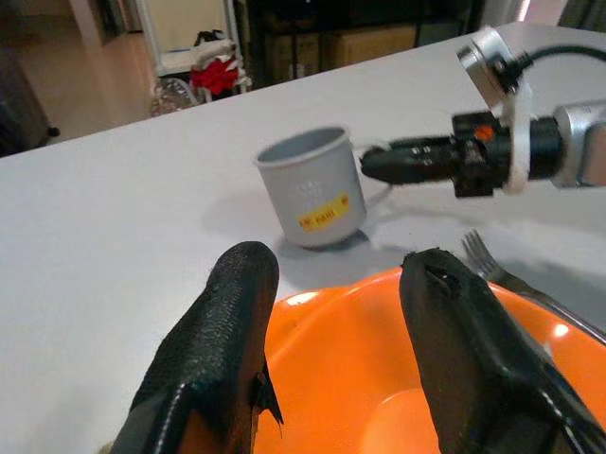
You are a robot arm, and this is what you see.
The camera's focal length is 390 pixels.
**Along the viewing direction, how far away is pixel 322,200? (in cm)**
31.7 cm

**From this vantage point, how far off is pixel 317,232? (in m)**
0.332 m

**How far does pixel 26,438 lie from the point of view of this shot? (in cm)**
23.7 cm

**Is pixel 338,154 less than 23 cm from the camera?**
no

